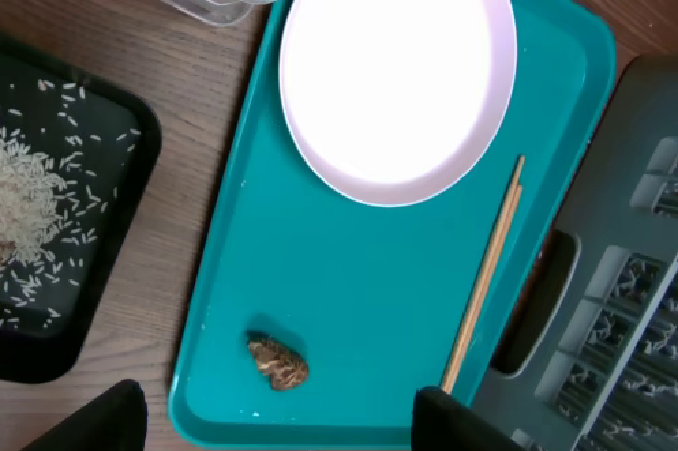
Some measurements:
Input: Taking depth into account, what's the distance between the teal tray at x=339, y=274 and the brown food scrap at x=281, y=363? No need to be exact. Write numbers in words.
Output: Eighty-four millimetres.
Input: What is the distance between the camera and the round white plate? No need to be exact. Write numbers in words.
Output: Three hundred seventeen millimetres.
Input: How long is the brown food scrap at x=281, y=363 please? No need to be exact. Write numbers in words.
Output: Forty-nine millimetres.
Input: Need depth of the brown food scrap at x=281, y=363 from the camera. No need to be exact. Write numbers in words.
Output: Three hundred thirty-nine millimetres.
